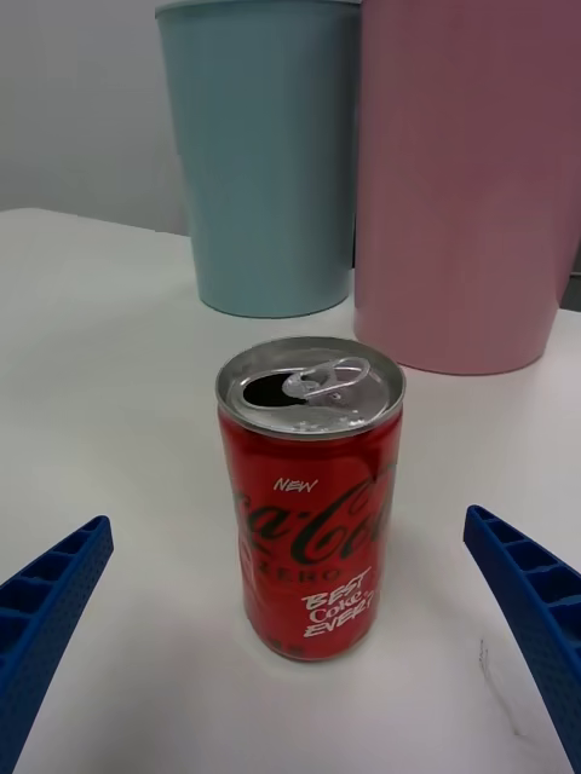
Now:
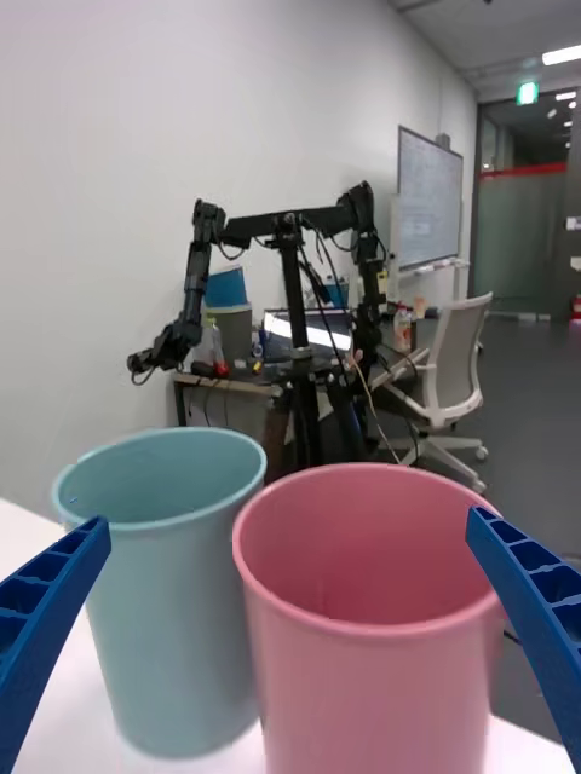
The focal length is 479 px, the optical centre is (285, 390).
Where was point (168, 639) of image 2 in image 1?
[271, 166]
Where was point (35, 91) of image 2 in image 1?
out of view
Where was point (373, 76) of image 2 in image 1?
out of view
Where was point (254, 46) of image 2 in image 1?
out of view
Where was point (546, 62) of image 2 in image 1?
out of view
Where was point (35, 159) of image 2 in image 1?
out of view
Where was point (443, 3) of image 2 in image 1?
out of view
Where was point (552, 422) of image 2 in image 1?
out of view
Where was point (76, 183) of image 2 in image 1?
out of view
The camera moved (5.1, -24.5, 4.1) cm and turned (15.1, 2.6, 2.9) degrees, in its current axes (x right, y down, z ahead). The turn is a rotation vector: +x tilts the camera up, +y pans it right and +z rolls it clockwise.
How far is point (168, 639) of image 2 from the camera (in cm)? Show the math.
Match in image 1: (271, 166)
Lens distortion: small
Corrected for the turn = (271, 166) rotated by (-15.1, -2.6, -2.9) degrees = (244, 307)
Parallax in y = 307 - 639 = -332 px
Pixels from centre = 307 - 390 = -83 px
Depth = (focal length * move down - pixels from centre * move ahead) / parallax = (479 * (-24.5) - (-83) * 4.1) / (-332) = (-11735.5 - (-340.3)) / (-332) = -11395.2 / (-332) = 34.3 cm
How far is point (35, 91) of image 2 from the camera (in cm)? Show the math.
Match in image 1: out of view, so can't triangulate
Depth: about 136.7 cm
